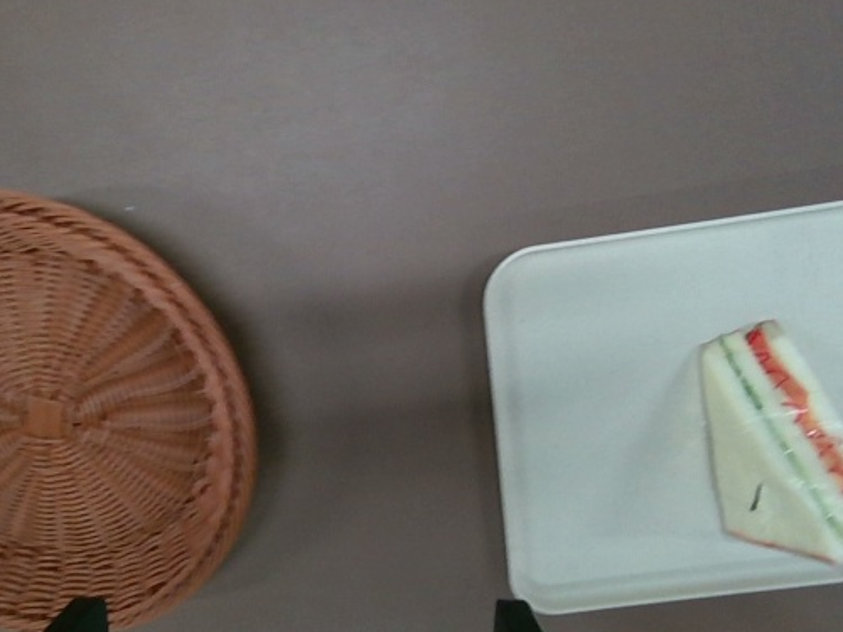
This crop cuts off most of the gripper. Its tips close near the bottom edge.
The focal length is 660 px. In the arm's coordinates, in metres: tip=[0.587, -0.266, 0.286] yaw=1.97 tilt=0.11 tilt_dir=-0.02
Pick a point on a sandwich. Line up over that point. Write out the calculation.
Sandwich: at (788, 442)
Where the gripper would land: (353, 363)
Gap right in the picture ≈ 0.250 m
Gap up in the picture ≈ -0.032 m
Picture right, in the arm's axes = (cos(yaw), sin(yaw)) = (cos(1.97), sin(1.97)) = (-0.389, 0.921)
Picture up, in the arm's axes = (-sin(yaw), cos(yaw)) = (-0.921, -0.389)
Move = gap right × picture right + gap up × picture up = 0.250 × (-0.389, 0.921) + (-0.032) × (-0.921, -0.389) = (-0.068, 0.243) m
Goal = tip + move = (0.587, -0.266) + (-0.068, 0.243) = (0.519, -0.023) m
Length of the move = √((-0.068)² + 0.243²) = 0.252 m
Lined up before the move (within 0.02 m)? 0.252 ≥ 0.02, so no
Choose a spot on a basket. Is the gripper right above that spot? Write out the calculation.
Basket: at (24, 408)
Where the gripper would land: (353, 363)
Gap right in the picture ≈ -0.222 m
Gap up in the picture ≈ -0.027 m
Picture right, in the arm's axes = (cos(yaw), sin(yaw)) = (cos(1.97), sin(1.97)) = (-0.389, 0.921)
Picture up, in the arm's axes = (-sin(yaw), cos(yaw)) = (-0.921, -0.389)
Move = gap right × picture right + gap up × picture up = -0.222 × (-0.389, 0.921) + (-0.027) × (-0.921, -0.389) = (0.111, -0.194) m
Goal = tip + move = (0.587, -0.266) + (0.111, -0.194) = (0.698, -0.460) m
Length of the move = √(0.111² + (-0.194)²) = 0.224 m
Lined up (within 0.02 m)? 0.224 ≥ 0.02, so no
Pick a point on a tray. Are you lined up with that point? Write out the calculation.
Tray: at (570, 439)
Where the gripper would land: (353, 363)
Gap right in the picture ≈ 0.147 m
Gap up in the picture ≈ -0.053 m
Picture right, in the arm's axes = (cos(yaw), sin(yaw)) = (cos(1.97), sin(1.97)) = (-0.389, 0.921)
Picture up, in the arm's axes = (-sin(yaw), cos(yaw)) = (-0.921, -0.389)
Move = gap right × picture right + gap up × picture up = 0.147 × (-0.389, 0.921) + (-0.053) × (-0.921, -0.389) = (-0.008, 0.156) m
Goal = tip + move = (0.587, -0.266) + (-0.008, 0.156) = (0.579, -0.110) m
Length of the move = √((-0.008)² + 0.156²) = 0.156 m
Lined up (within 0.02 m)? 0.156 ≥ 0.02, so no
